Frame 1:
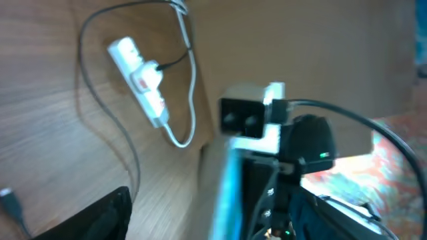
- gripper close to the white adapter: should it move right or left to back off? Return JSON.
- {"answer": "right"}
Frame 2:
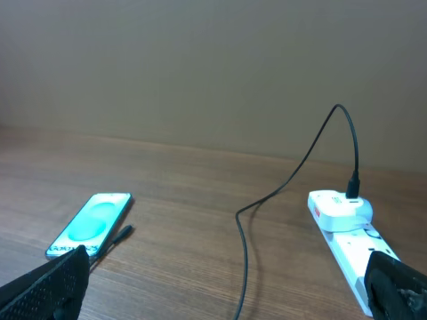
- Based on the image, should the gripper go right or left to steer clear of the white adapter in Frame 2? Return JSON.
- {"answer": "left"}
